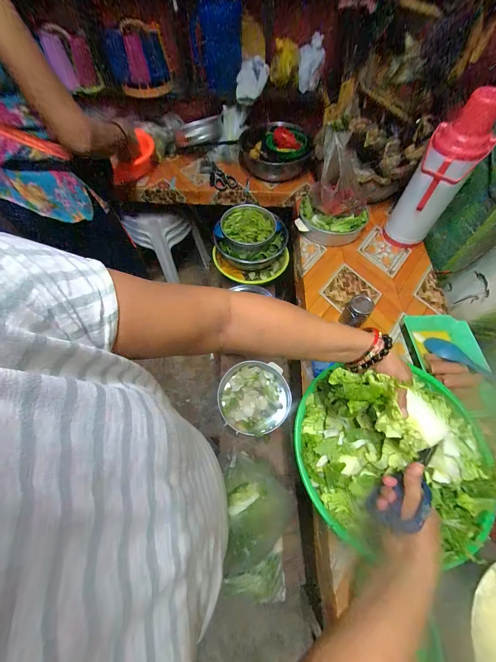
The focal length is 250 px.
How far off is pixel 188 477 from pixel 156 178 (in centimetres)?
112.3

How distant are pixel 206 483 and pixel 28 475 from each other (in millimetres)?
178

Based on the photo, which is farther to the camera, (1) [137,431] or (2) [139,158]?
(2) [139,158]

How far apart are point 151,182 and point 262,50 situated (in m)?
0.667

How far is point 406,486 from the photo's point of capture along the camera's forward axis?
0.333 m

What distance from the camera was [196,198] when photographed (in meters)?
1.079

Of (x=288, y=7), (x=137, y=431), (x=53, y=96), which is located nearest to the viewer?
(x=137, y=431)

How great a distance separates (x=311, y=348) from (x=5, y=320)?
1.008 feet

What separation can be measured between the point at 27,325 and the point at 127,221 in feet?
4.318

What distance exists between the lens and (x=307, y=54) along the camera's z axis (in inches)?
36.50

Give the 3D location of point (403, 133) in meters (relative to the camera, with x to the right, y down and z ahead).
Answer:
(0.502, -0.634, 0.814)

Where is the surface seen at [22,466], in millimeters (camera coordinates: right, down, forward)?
(-113, 68, 127)

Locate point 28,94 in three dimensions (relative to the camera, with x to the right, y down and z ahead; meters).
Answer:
(-0.524, -0.564, 0.604)

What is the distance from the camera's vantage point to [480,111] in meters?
0.568

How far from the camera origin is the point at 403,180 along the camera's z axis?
837 millimetres

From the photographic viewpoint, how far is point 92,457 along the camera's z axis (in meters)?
0.155

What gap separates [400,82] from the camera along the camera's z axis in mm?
1003

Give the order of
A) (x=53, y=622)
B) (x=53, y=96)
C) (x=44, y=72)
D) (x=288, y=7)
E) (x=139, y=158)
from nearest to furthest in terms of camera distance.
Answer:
(x=53, y=622), (x=44, y=72), (x=53, y=96), (x=288, y=7), (x=139, y=158)

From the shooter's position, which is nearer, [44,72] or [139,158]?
[44,72]

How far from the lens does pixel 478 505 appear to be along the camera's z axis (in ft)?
1.232

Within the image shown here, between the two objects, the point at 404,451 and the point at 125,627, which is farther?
the point at 404,451

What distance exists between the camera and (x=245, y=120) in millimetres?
1109

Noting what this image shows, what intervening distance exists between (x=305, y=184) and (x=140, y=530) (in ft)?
3.732
